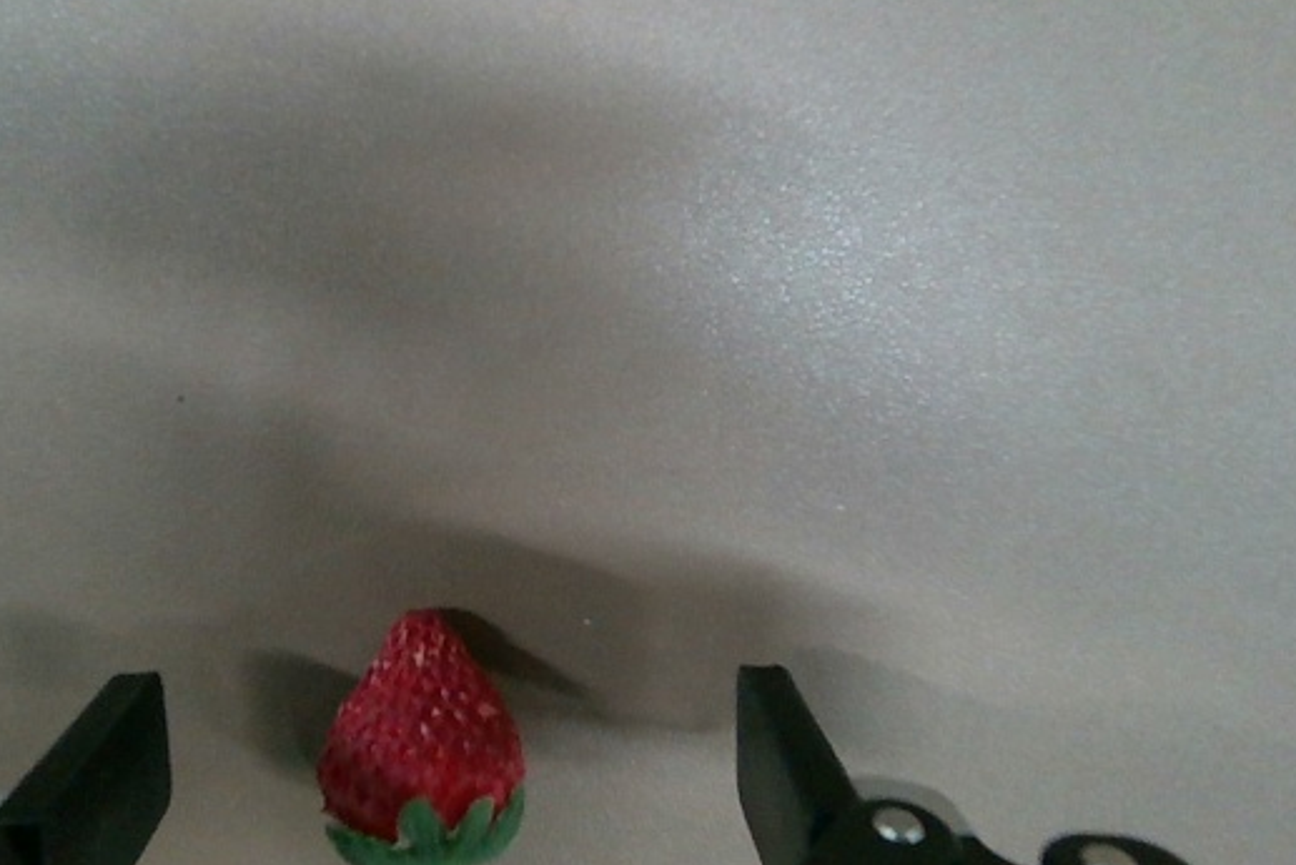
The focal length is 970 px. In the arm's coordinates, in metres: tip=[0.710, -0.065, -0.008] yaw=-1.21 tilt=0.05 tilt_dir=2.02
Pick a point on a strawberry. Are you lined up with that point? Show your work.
Strawberry: pixel (419, 773)
Where the gripper would land: (453, 685)
Gap right in the picture: about -0.002 m
Gap up in the picture: about 0.001 m
Picture right, in the arm's axes = (cos(yaw), sin(yaw)) = (cos(-1.21), sin(-1.21)) = (0.353, -0.936)
Picture up, in the arm's axes = (-sin(yaw), cos(yaw)) = (0.936, 0.353)
Move = gap right * picture right + gap up * picture up = -0.002 * (0.353, -0.936) + 0.001 * (0.936, 0.353) = (0.000, 0.002) m
Target = tip + move = (0.710, -0.065) + (0.000, 0.002) = (0.710, -0.063) m
Distance to move = sqrt(0.000^2 + 0.002^2) = 0.002 m
Lined up (within 0.02 m)? 0.002 < 0.02, so yes
